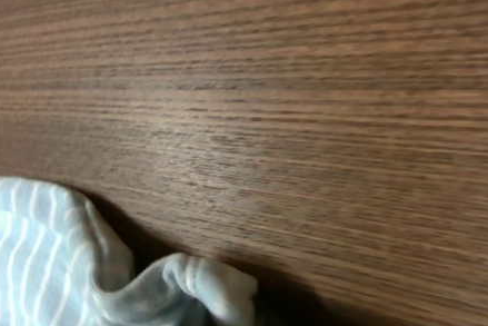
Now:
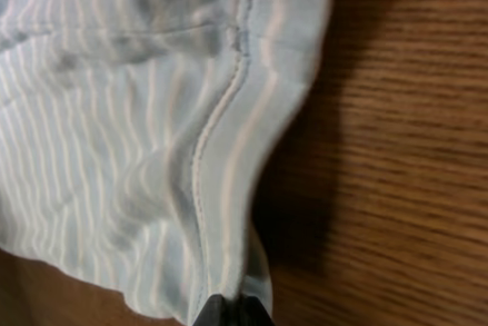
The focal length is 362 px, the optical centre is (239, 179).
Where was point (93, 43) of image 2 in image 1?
out of view
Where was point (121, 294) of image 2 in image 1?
out of view
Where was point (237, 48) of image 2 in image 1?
out of view
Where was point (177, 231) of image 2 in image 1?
out of view
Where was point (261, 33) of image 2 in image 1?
out of view
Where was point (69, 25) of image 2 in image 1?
out of view
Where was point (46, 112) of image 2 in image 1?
out of view
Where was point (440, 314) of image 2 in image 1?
out of view
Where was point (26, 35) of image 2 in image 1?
out of view
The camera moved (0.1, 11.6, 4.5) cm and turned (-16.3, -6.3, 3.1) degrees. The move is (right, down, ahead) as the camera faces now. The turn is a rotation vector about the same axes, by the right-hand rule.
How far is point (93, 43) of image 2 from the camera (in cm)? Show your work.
Match in image 1: out of view, so can't triangulate
Estimated depth ≈ 11.7 cm
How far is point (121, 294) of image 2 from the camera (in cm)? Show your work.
Match in image 1: out of view, so can't triangulate
Estimated depth ≈ 15.7 cm
